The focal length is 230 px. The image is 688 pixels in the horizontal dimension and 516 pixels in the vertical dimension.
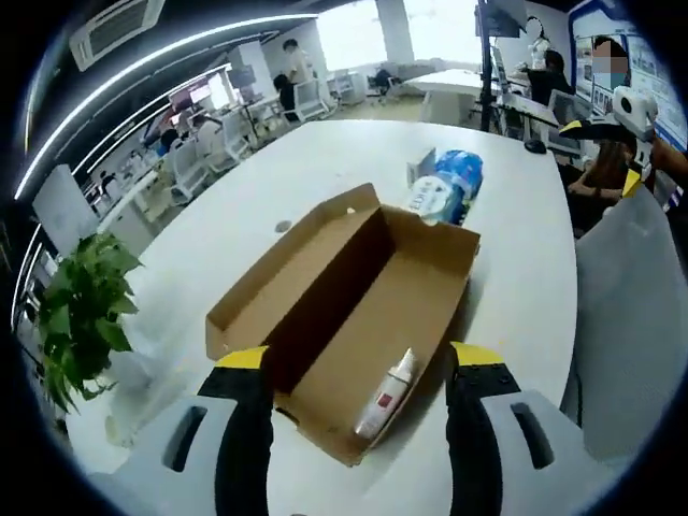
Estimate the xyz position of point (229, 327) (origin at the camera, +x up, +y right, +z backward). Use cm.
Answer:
(-12.3, -19.7, -30.9)

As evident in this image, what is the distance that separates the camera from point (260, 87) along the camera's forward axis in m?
4.019

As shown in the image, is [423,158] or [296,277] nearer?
[296,277]

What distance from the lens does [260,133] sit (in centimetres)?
343.1

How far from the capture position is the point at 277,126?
3.493 m

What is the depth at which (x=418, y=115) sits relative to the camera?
9.627ft

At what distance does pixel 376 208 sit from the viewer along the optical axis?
32.7 cm

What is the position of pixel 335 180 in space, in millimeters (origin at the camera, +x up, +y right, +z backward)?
(183, -45, -576)

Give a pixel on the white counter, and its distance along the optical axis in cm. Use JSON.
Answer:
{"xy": [516, 280], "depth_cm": 29.1}

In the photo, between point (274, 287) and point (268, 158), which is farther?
point (268, 158)

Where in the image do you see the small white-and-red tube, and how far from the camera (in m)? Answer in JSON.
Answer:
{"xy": [389, 393], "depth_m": 0.210}

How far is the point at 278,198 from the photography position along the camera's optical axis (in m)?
0.577

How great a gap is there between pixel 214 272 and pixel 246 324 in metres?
0.234

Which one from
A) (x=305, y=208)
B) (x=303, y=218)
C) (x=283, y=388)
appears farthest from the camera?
(x=305, y=208)

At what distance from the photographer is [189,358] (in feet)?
0.999

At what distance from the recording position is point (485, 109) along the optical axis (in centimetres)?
76.2

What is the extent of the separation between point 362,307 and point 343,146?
595 mm

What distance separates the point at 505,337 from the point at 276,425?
330 mm

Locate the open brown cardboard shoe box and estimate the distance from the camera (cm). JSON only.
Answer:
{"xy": [355, 312], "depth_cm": 31.9}

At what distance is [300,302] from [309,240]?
0.619ft
